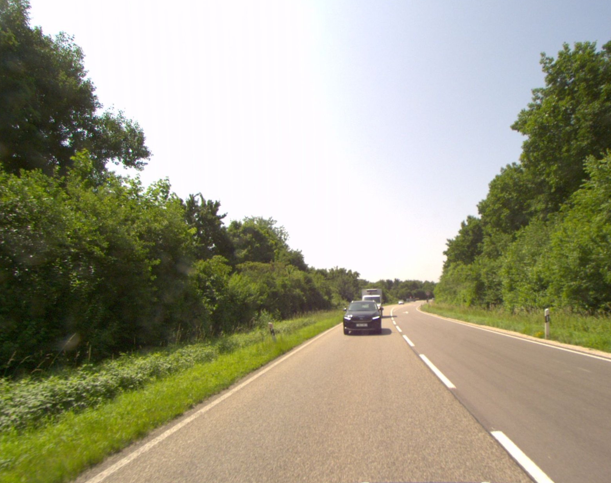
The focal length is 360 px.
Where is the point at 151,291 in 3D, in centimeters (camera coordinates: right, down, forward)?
(-545, 192, 1396)

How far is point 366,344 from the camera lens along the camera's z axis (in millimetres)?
13289

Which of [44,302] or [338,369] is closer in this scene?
[338,369]

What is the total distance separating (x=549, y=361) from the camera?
7688mm

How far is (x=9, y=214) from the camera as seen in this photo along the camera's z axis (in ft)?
35.1

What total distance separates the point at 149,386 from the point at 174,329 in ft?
25.8

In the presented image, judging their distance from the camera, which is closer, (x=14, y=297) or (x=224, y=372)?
(x=224, y=372)

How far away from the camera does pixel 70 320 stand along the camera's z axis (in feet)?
32.6

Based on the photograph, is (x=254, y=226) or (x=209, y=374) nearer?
(x=209, y=374)

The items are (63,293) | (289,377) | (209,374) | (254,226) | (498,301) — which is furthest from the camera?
(254,226)

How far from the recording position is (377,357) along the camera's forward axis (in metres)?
10.0

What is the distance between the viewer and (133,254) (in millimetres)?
13117

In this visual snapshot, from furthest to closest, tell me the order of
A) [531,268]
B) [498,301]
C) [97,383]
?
[498,301]
[531,268]
[97,383]

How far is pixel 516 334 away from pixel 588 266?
15.1 feet

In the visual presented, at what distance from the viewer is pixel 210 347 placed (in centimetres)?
1282

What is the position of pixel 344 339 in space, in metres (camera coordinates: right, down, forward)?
(1.85, 4.44, 15.74)

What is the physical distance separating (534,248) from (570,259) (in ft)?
32.0

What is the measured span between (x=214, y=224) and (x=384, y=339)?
24.2m

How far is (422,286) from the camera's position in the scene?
165 ft

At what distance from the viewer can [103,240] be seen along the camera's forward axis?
11.7m

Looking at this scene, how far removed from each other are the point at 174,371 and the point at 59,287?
3.82 m

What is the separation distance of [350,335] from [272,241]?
38.7m

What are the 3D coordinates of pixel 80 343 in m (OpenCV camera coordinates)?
(-5.92, 2.80, 10.38)
